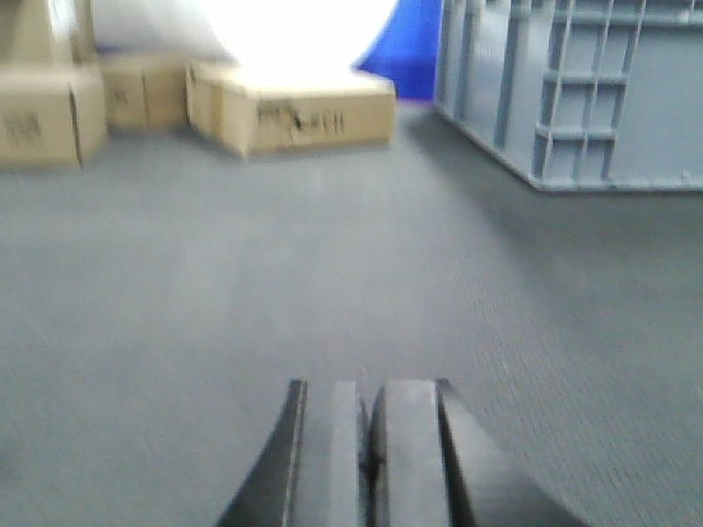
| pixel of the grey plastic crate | (605, 74) |
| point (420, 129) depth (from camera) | 102 centimeters |
